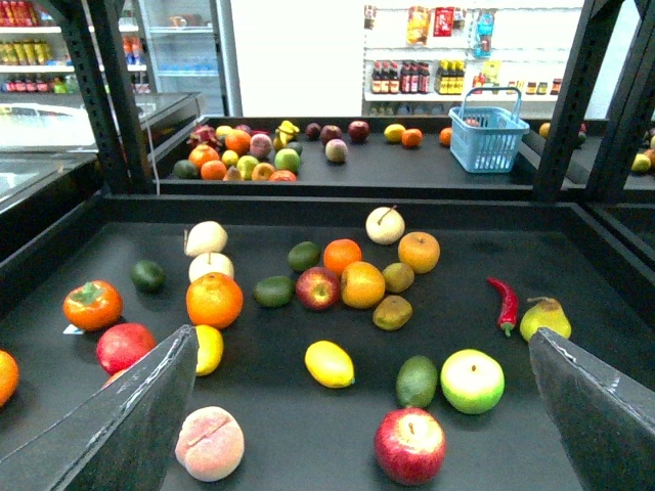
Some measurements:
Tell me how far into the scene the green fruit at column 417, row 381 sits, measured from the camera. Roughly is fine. Around 0.57m
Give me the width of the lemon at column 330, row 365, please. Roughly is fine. Around 0.06m
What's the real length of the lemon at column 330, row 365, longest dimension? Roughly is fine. Around 0.09m
